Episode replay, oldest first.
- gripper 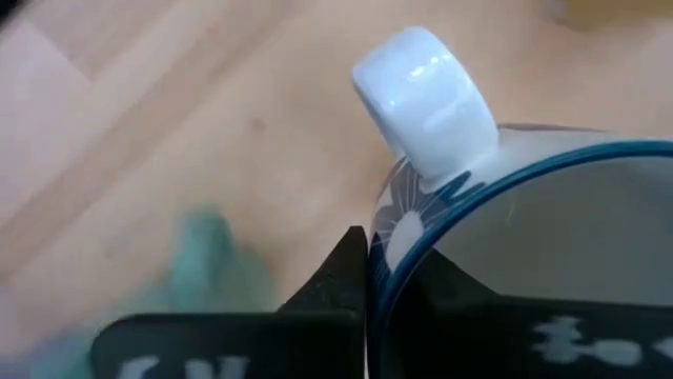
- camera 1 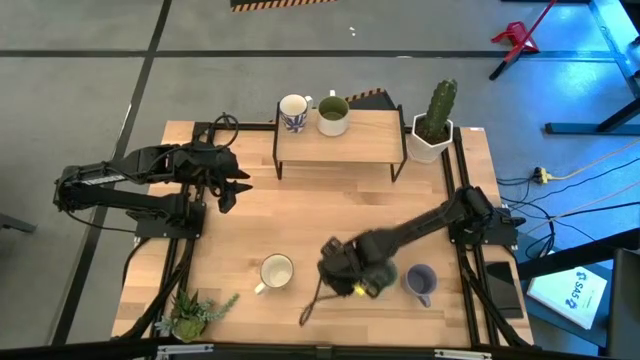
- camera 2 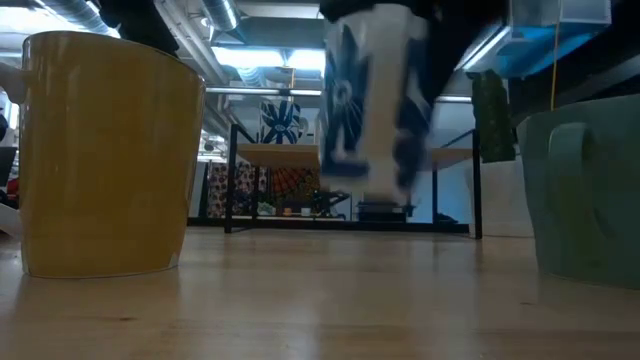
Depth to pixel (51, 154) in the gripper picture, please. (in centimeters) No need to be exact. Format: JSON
{"estimate_cm": 21}
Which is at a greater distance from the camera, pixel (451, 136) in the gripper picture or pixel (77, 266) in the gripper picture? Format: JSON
{"estimate": "pixel (77, 266) in the gripper picture"}
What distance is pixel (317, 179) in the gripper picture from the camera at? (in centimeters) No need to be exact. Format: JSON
{"estimate_cm": 22}
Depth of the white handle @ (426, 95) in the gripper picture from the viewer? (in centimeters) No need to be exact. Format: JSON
{"estimate_cm": 7}
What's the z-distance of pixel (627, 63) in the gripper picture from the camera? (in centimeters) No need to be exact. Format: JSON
{"estimate_cm": 21}
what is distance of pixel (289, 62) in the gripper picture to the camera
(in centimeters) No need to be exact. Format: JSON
{"estimate_cm": 20}
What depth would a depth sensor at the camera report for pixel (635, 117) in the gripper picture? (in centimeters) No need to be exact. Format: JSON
{"estimate_cm": 22}
